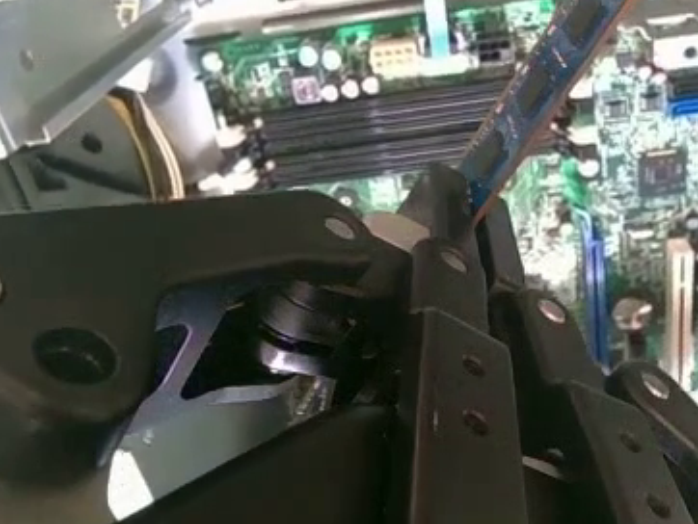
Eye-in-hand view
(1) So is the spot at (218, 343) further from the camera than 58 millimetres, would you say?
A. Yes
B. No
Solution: A.
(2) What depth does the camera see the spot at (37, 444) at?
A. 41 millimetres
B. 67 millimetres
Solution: B.
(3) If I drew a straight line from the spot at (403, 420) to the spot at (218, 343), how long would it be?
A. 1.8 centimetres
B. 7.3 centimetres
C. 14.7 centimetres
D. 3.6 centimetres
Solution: D.
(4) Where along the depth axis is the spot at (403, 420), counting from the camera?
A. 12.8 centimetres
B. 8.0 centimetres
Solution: B.
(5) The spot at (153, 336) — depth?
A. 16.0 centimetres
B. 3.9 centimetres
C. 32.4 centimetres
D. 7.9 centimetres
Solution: D.
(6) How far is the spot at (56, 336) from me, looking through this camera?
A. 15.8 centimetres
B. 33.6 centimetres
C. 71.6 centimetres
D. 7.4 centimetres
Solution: D.
